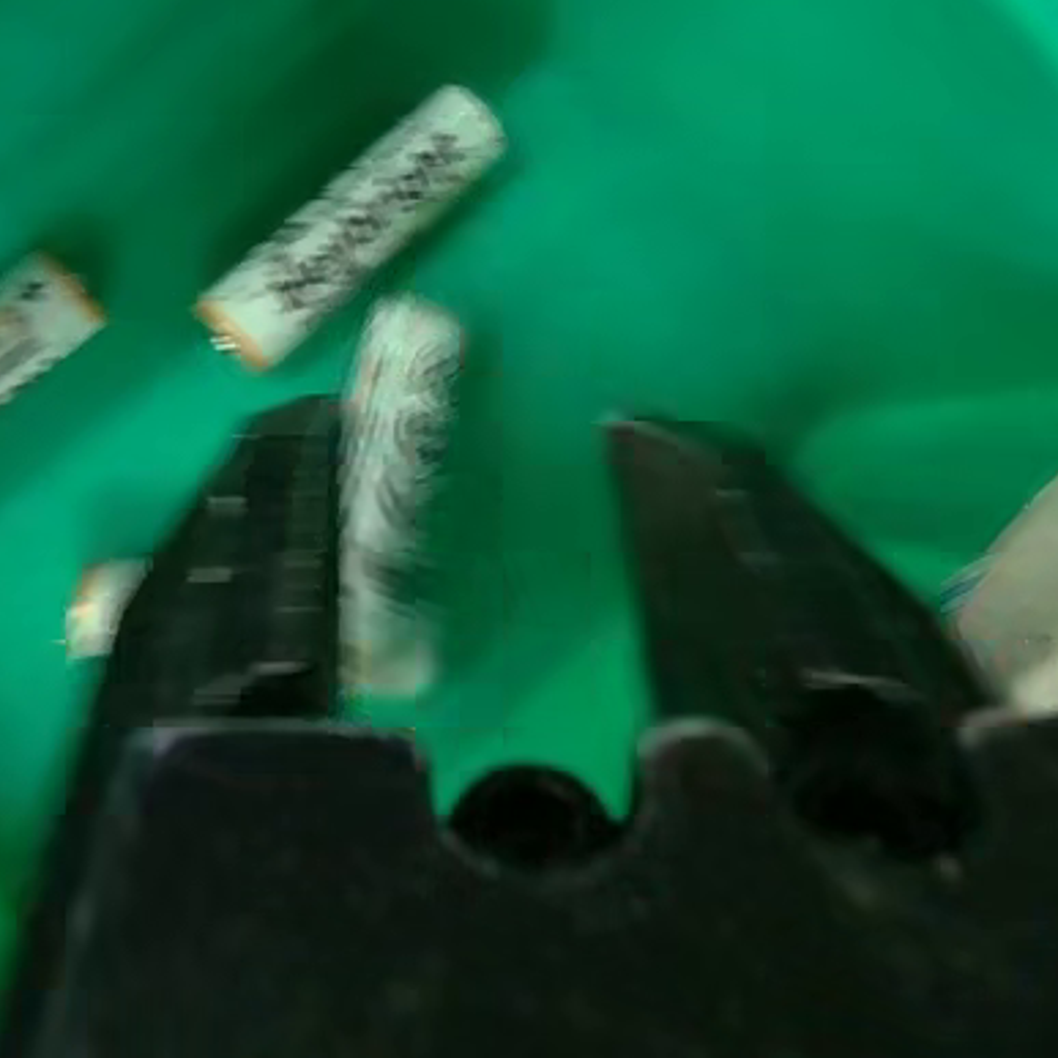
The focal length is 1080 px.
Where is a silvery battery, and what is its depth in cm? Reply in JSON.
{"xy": [296, 277], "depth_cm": 14.5}
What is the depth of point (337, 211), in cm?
14.6
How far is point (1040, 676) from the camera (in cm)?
8.2
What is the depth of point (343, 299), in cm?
15.1
